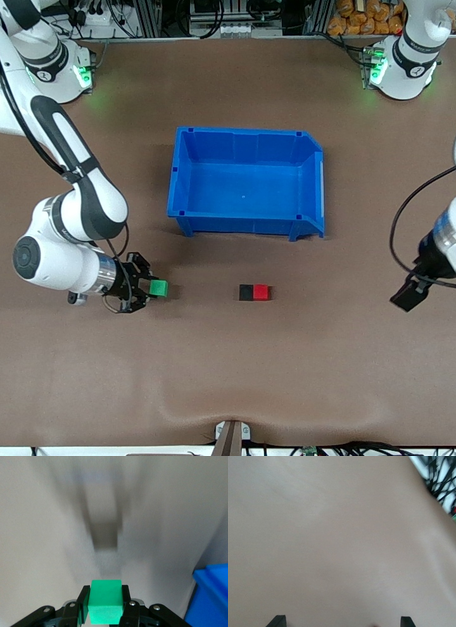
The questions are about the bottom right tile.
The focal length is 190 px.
Please report the distance between the lens and the spot at pixel [367, 574]. A rough figure will do.
47 centimetres
How far from the camera would you say the spot at pixel [296, 607] is? A rough figure will do.
46 centimetres
In this picture, how far from the camera is the spot at pixel [445, 612]? A rough figure will do.
48 centimetres
